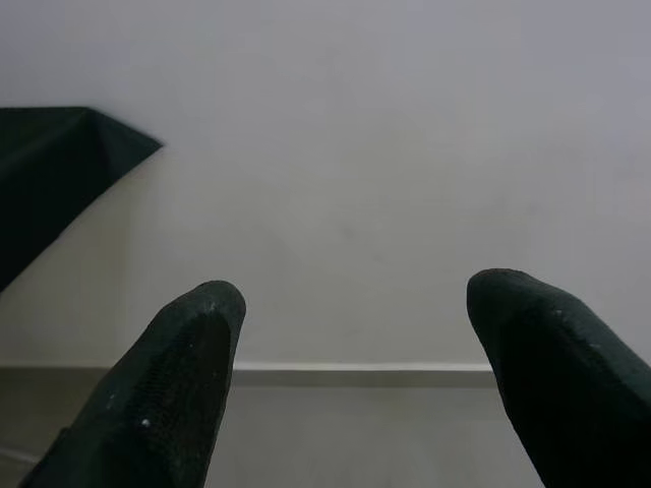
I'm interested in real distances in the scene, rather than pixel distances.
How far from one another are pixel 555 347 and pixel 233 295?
0.219ft

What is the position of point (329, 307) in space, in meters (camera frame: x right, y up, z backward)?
(0.001, -0.130, -0.830)

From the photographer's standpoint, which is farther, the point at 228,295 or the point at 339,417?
the point at 339,417

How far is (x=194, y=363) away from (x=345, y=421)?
88.2cm

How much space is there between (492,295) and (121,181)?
672mm

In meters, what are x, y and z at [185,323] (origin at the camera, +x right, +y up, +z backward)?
(-0.026, -0.015, -0.076)

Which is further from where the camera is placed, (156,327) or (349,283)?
(349,283)

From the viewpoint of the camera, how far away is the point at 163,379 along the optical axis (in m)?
0.064

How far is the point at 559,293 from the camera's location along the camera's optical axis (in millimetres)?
79

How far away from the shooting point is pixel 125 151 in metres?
0.589

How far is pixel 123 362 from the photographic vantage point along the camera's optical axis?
0.068m

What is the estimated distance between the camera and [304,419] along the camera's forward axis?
34.67 inches

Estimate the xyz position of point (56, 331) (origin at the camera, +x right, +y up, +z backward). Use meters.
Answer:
(-0.555, -0.183, -0.840)

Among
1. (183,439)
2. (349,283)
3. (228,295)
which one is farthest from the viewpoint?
(349,283)

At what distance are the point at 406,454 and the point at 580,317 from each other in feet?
2.865

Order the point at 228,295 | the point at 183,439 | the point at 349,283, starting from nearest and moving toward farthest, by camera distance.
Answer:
the point at 183,439, the point at 228,295, the point at 349,283

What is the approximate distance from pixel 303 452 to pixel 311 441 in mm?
27

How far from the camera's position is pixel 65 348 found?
86.8cm

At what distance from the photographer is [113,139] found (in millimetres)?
577

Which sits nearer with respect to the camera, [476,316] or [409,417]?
[476,316]

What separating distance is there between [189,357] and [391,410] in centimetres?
90.0

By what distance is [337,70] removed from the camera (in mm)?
561

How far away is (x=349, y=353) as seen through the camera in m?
0.913
